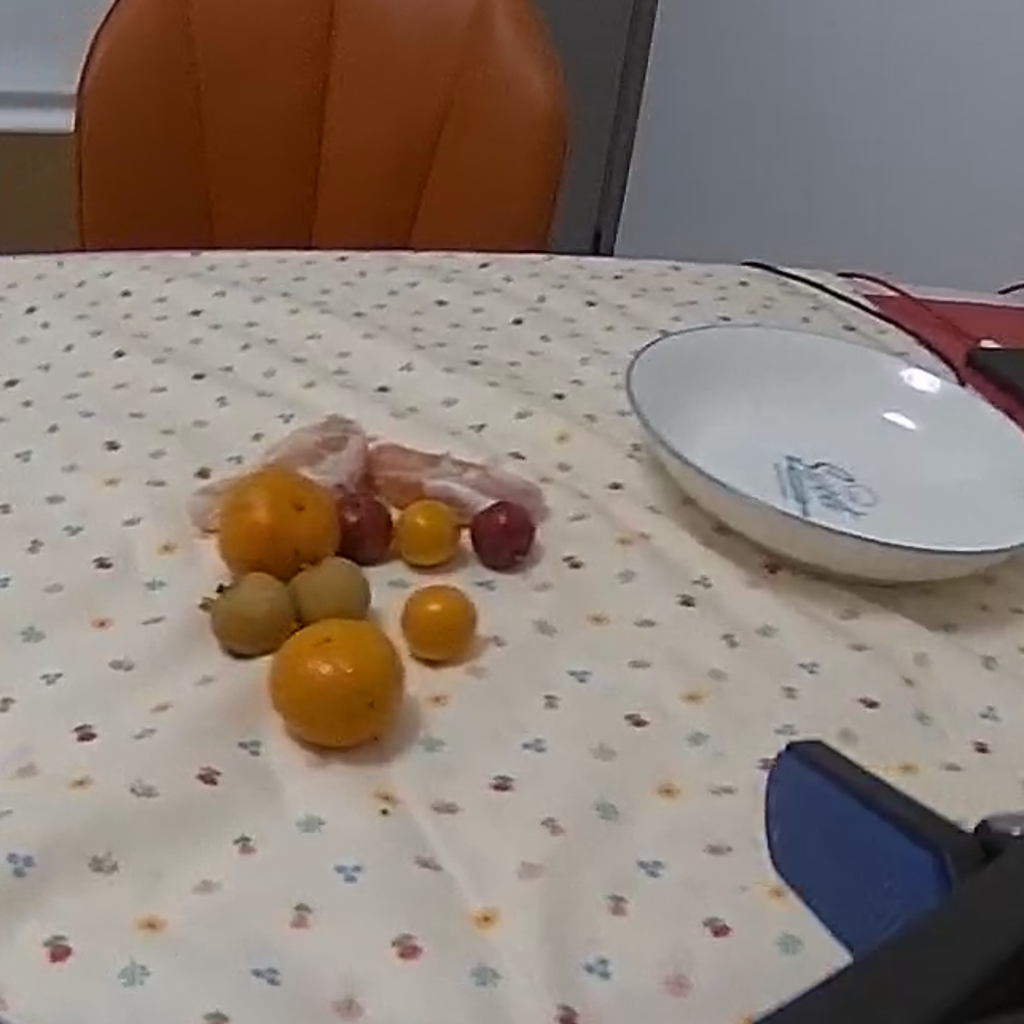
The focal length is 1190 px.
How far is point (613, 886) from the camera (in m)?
0.31
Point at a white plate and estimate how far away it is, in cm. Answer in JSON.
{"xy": [851, 459], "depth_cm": 54.0}
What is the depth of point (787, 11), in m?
1.64
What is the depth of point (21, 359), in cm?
56.1
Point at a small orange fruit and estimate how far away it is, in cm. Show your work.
Position in the image: (336, 674)
Edge pixels: (268, 684), (403, 684)
Size in pixels = 403 - 268 = 135 px
Physical size ≈ 4.0 cm
Distance from the camera = focal length · physical size / size in pixels = 1190 · 4.0 / 135 = 35.3 cm
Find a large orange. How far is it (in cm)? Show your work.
Position in the image: (276, 523)
Edge pixels: (218, 526), (338, 526)
Size in pixels = 338 - 218 = 120 px
Physical size ≈ 4.1 cm
Distance from the camera = focal length · physical size / size in pixels = 1190 · 4.1 / 120 = 40.7 cm
